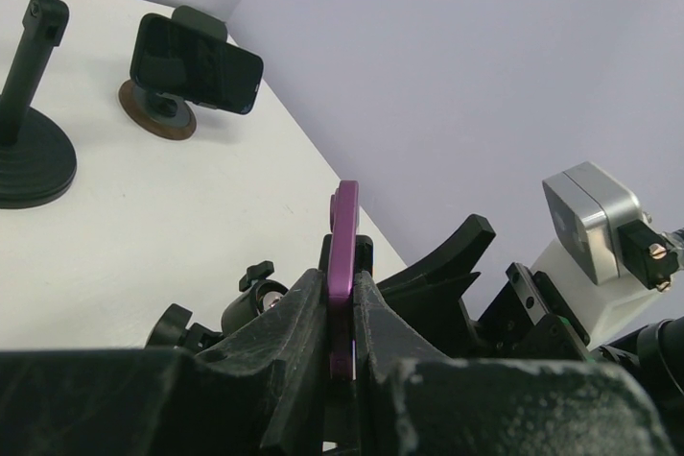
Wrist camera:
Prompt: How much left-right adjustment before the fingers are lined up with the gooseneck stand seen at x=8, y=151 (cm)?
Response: That's 27.6 cm to the left.

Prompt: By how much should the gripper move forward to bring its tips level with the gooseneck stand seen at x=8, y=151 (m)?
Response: Still 0.174 m.

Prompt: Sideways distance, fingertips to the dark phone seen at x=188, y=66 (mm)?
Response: My estimate is 179 mm to the left.

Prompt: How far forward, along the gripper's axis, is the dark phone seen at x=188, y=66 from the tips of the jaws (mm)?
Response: Still 337 mm.

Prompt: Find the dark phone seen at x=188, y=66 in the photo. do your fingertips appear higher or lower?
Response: In the photo, the fingertips appear lower than the dark phone seen at x=188, y=66.

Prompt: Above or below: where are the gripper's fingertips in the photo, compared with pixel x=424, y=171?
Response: In the photo, the gripper's fingertips are below pixel x=424, y=171.

